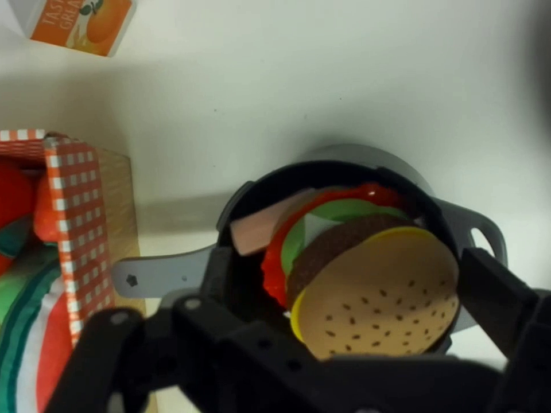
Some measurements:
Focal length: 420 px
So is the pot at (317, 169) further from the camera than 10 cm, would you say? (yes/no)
Yes

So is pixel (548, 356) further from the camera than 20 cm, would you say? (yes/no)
No

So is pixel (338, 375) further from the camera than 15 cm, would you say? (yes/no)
No

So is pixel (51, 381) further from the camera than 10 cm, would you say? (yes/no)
Yes

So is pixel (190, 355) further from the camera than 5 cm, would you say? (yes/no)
Yes

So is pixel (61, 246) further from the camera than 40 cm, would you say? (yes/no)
No

